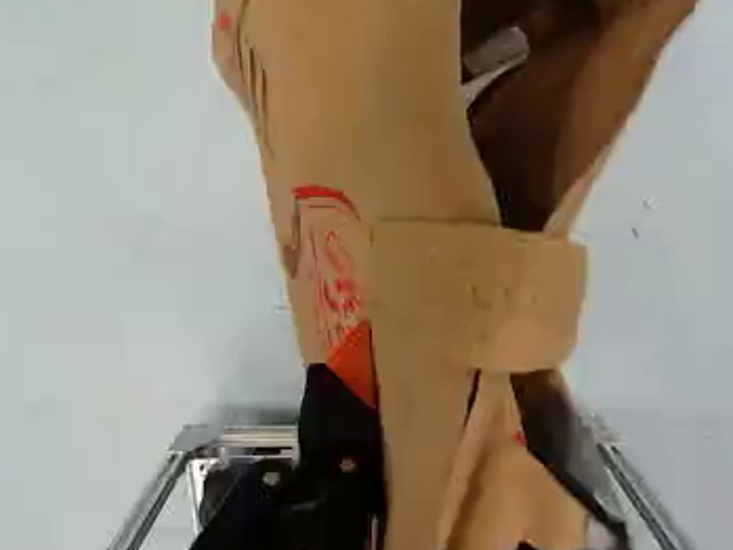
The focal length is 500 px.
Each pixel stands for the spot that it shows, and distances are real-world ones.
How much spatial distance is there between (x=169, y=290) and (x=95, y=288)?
0.10m

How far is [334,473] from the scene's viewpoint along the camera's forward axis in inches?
4.92

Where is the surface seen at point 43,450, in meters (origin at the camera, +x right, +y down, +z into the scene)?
(-0.477, 0.259, 0.750)

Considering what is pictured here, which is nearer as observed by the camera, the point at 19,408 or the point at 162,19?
the point at 162,19

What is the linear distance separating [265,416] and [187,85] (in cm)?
45.7

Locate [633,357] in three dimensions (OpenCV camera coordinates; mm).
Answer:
(375, 117, 692)

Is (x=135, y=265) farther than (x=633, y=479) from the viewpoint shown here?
Yes

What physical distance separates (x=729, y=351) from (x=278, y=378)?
0.64 meters

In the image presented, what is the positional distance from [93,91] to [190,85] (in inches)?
4.69

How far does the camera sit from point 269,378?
2.334ft

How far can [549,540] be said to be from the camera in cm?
11.1

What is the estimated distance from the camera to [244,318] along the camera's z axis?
2.253 ft

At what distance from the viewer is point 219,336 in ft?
2.28

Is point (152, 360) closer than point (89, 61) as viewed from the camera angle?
No

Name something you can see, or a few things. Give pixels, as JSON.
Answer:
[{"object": "bag", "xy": [355, 15]}]

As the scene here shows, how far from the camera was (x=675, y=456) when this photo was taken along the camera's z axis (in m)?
0.73

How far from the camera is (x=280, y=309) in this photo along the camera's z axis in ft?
2.24

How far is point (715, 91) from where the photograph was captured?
0.59 m
